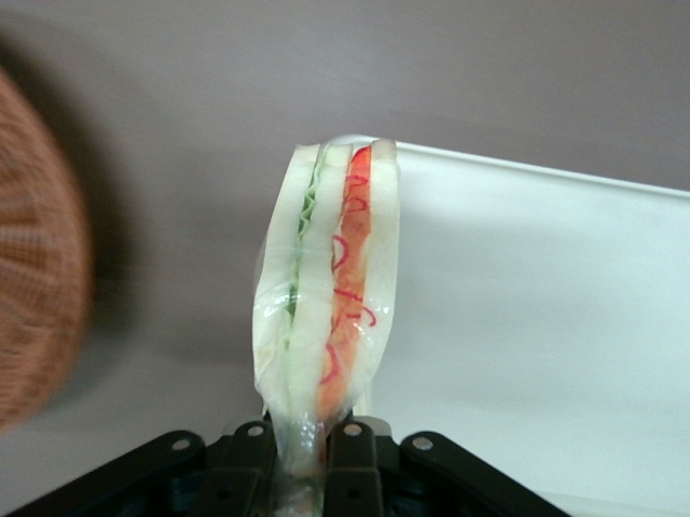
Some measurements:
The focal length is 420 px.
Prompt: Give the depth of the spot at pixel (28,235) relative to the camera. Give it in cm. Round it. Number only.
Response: 25

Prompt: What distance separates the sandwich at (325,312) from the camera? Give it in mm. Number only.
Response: 146

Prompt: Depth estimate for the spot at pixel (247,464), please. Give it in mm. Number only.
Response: 101

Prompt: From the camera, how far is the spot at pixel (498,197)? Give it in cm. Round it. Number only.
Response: 27

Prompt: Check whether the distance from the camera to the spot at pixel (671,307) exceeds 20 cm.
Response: Yes

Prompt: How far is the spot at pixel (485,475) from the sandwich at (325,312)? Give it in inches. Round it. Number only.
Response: 3

